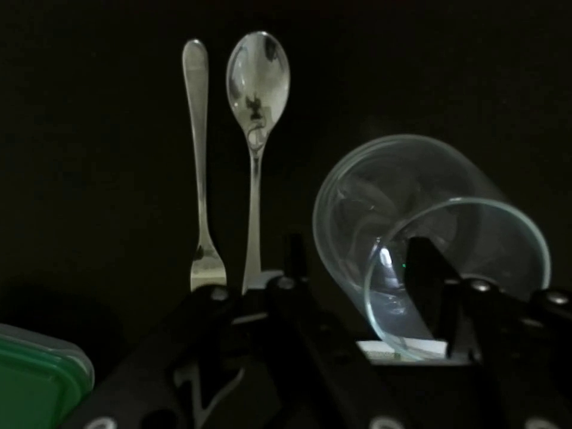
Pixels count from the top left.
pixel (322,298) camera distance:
11.3 inches
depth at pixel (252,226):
10.4 inches
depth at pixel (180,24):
8.8 inches
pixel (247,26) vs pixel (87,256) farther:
pixel (87,256)
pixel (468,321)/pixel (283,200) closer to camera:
pixel (468,321)
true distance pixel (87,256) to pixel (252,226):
4.1 inches
